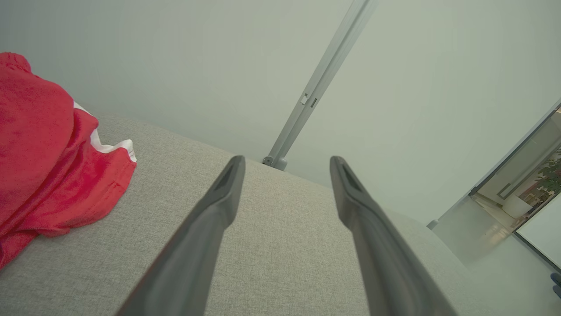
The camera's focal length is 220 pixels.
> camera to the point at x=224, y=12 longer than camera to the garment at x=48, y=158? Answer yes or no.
Yes
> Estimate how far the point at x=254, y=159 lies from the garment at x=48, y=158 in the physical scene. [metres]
About 0.630 metres
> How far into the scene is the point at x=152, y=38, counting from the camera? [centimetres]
About 56.1 centimetres
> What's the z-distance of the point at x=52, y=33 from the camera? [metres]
About 0.517 metres
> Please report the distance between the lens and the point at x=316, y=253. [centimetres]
About 31.2 centimetres
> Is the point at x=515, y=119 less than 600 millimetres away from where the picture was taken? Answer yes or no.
No
